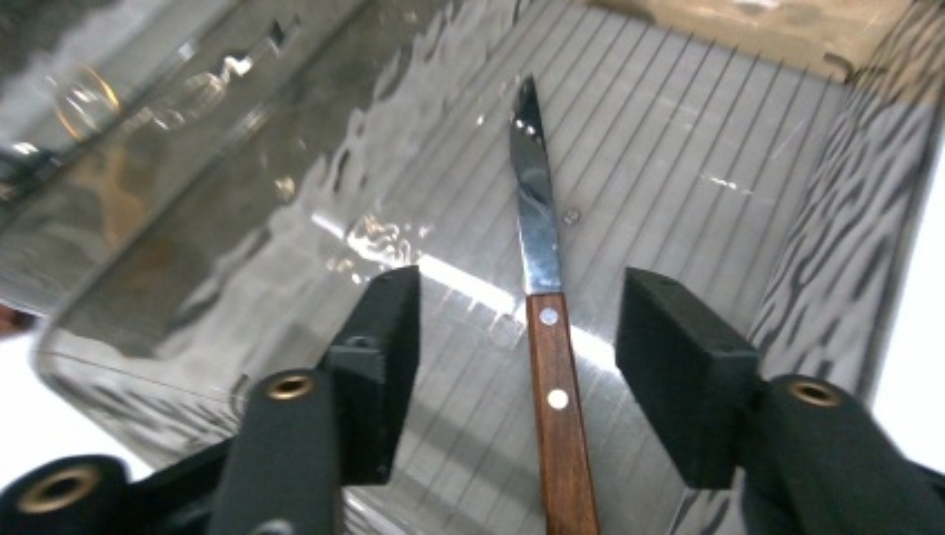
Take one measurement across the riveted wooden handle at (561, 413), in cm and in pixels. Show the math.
True size ≈ 1.4 cm
Opposite edges: (537, 417), (581, 411)
Apparent size = √((581 − 537)² + (417 − 411)²) = 44 px
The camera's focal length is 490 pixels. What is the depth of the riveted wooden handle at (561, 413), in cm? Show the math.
Depth = focal length × true size / apparent size = 490 × 1.4 / 44 = 15.6 cm
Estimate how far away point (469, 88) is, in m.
0.224
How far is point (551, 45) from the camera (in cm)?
23.2
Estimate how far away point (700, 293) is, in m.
0.178
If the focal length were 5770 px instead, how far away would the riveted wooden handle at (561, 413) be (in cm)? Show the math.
Depth = focal length × true size / apparent size = 5770 × 1.4 / 44 = 183.6 cm
